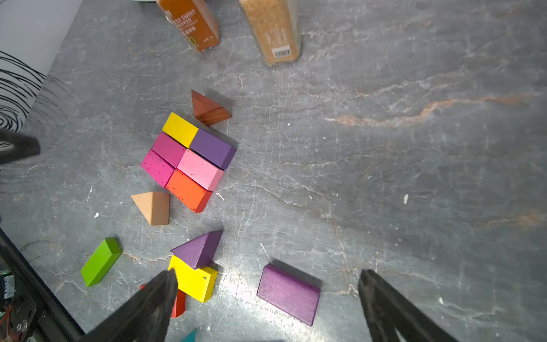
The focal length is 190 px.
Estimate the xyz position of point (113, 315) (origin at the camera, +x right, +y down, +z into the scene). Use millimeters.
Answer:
(-53, 46, 66)

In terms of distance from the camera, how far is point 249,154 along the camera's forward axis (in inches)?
9.77

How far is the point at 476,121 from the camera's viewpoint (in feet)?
0.59

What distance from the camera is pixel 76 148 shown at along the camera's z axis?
1.209 feet

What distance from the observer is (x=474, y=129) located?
0.18 m

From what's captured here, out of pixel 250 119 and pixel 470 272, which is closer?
pixel 470 272

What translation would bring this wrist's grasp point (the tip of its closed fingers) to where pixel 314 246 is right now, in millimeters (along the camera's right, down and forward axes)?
(48, 24, 106)

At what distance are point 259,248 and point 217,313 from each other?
8.6 centimetres

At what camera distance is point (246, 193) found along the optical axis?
23.9 centimetres

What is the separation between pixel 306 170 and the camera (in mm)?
220

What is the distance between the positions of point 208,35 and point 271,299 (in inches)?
13.14

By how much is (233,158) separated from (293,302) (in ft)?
0.55

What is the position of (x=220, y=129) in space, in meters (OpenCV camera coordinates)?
(-0.068, -0.053, 0.271)

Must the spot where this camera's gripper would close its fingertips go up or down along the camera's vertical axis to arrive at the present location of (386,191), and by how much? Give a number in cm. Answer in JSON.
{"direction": "up", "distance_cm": 3.1}

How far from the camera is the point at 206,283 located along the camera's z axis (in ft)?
0.71

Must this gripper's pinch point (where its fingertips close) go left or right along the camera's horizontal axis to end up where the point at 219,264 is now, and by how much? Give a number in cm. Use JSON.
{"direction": "left", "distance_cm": 5.9}

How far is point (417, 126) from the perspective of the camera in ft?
0.64

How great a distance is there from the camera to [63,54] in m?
0.46

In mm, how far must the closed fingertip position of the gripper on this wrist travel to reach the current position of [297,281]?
111

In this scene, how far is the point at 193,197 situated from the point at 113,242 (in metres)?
0.16

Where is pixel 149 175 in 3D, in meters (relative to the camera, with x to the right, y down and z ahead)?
(-0.170, 0.006, 0.276)

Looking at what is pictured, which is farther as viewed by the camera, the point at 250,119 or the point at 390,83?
the point at 250,119

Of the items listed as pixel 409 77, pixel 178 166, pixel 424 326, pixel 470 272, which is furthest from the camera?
pixel 178 166

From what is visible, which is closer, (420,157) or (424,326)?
(424,326)

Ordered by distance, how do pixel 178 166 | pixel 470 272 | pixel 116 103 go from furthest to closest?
1. pixel 116 103
2. pixel 178 166
3. pixel 470 272

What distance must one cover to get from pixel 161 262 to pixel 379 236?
0.881ft

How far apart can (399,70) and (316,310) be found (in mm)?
252
